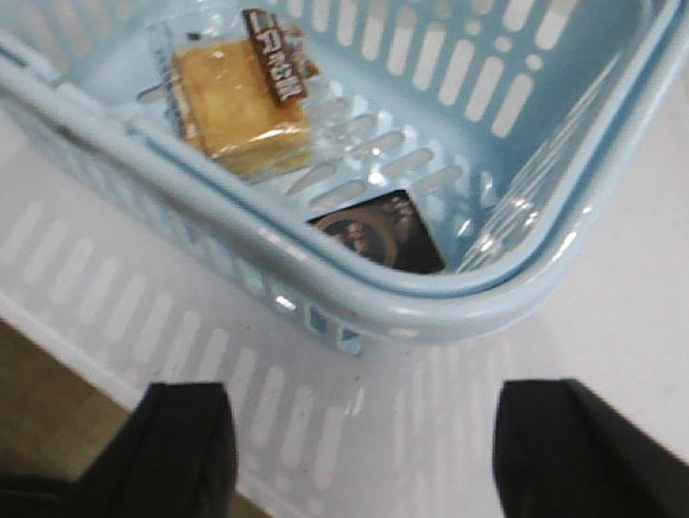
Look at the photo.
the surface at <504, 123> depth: 41.2 centimeters
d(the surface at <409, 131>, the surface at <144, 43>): 18.2 centimeters
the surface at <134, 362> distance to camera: 37.5 centimeters
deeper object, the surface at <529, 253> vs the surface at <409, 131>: The surface at <409, 131>
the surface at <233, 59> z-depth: 38.9 centimeters
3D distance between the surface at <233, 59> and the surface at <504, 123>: 16.4 centimeters
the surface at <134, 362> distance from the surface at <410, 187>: 19.1 centimeters
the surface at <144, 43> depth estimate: 45.0 centimeters
